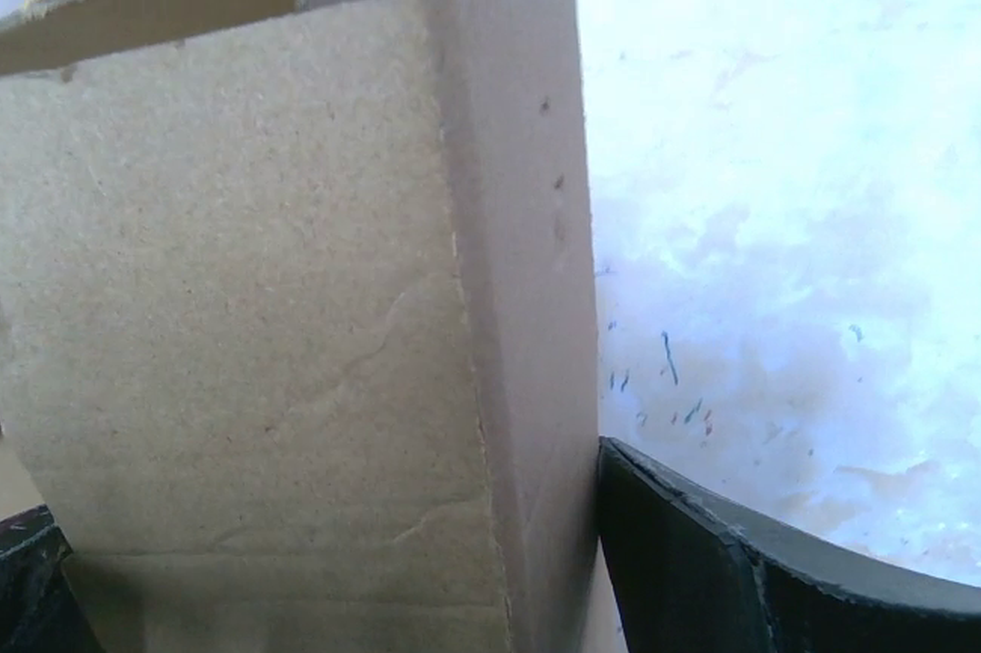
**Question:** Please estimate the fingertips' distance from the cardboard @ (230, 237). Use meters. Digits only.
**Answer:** 0.090

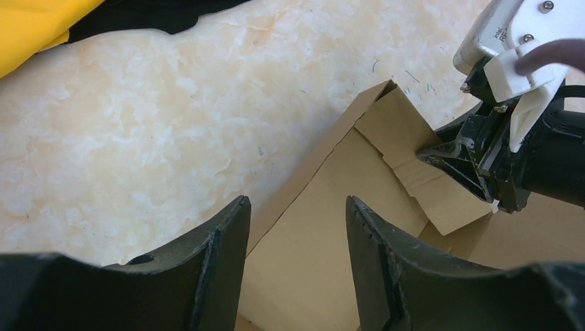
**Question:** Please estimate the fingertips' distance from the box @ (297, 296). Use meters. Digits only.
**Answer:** 0.212

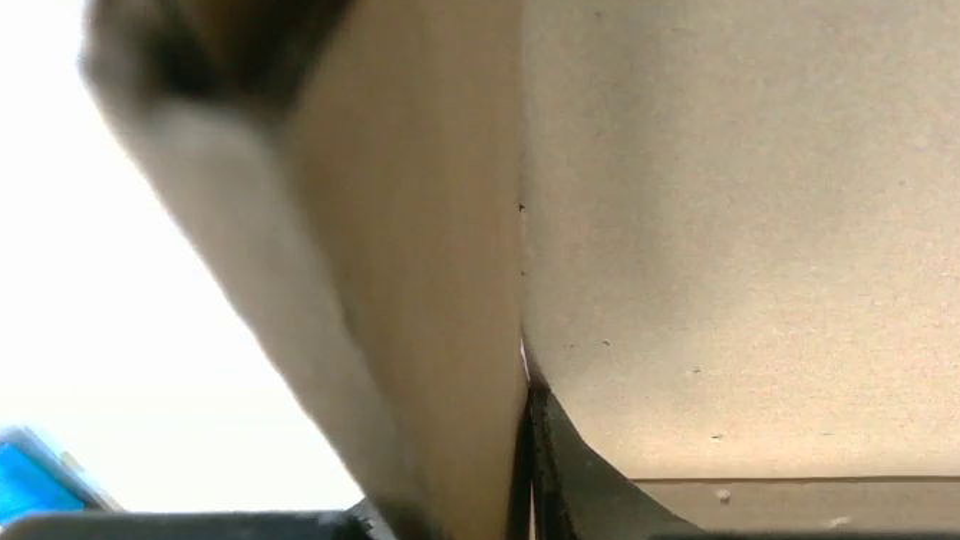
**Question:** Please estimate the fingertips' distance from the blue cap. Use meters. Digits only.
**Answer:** 0.173

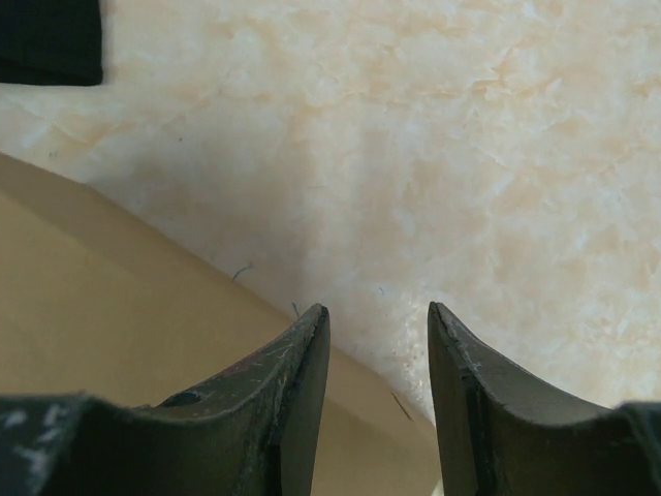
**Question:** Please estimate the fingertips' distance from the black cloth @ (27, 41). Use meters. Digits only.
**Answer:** 0.324

